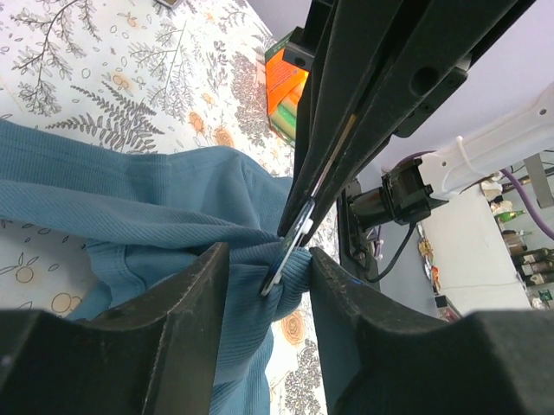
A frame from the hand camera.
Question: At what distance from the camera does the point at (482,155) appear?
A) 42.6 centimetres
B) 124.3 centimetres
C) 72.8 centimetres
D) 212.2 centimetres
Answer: A

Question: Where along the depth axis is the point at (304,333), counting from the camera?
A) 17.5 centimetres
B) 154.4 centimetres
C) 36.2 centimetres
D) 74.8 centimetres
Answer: C

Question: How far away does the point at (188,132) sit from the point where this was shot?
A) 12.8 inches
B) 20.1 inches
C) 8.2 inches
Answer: A

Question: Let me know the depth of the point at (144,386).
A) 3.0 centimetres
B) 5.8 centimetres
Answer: B

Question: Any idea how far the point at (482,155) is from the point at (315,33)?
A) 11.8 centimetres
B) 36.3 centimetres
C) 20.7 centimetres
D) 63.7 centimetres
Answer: B

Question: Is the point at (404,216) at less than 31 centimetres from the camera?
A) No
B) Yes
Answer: A

